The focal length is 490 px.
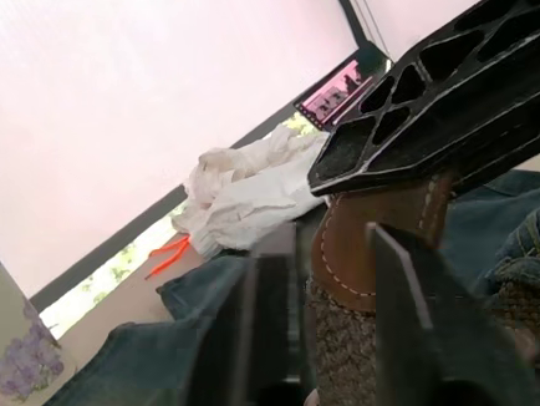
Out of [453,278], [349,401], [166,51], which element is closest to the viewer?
[453,278]

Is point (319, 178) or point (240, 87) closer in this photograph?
point (319, 178)

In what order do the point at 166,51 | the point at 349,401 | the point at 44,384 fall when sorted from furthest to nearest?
the point at 166,51 → the point at 44,384 → the point at 349,401

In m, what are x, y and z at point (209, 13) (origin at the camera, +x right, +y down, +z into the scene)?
(-0.134, -0.424, 1.107)

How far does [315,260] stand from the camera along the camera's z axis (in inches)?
4.98

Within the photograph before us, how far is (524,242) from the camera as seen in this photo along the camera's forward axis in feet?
0.738

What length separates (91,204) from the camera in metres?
0.858

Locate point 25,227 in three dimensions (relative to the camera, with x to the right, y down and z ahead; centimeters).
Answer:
(-38.2, 3.8, 78.4)

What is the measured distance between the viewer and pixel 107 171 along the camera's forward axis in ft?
2.922

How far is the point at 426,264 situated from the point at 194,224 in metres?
0.537

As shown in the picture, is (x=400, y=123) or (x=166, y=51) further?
(x=166, y=51)

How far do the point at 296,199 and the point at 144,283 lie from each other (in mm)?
219

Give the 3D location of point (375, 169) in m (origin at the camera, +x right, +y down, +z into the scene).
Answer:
(0.025, -0.008, 0.113)

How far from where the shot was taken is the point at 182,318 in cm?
43.1

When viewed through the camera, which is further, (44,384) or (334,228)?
(44,384)

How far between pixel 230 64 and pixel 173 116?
219 mm

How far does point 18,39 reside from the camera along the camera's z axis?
0.846 meters

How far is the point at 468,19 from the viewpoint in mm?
112

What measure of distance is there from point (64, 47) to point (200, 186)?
0.456m

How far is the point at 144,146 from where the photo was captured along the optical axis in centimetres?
95.0

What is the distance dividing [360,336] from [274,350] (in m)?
0.052

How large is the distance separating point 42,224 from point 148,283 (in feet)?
1.018

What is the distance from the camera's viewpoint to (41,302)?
2.514 feet
